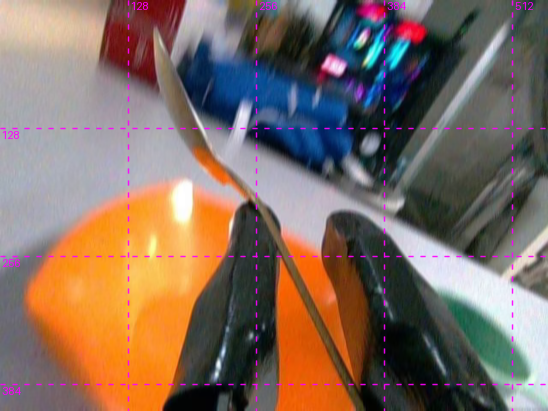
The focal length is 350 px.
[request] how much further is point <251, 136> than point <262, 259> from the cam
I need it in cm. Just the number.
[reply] 60.7
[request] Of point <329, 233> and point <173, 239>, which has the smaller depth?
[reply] point <329, 233>
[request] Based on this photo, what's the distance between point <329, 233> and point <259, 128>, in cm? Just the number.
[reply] 59.6
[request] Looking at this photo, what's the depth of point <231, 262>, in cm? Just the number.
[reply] 6.8
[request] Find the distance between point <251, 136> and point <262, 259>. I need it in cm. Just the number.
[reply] 62.5
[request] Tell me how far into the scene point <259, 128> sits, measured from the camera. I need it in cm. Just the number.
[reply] 67.0
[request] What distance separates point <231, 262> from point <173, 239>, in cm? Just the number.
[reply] 21.0
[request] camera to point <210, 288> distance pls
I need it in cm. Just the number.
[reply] 6.6
